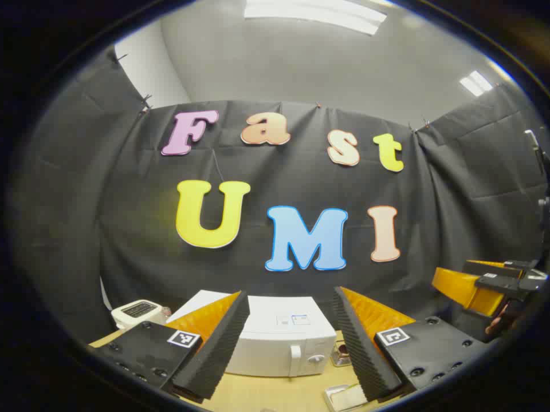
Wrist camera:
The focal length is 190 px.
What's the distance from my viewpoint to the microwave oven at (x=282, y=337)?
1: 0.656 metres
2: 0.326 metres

2

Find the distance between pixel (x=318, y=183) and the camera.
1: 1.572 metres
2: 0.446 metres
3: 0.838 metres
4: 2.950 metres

3

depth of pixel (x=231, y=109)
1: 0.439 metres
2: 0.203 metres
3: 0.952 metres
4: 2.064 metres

3

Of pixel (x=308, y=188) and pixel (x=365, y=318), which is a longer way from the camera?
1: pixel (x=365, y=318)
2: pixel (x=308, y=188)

2

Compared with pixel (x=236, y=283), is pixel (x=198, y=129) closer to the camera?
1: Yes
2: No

2

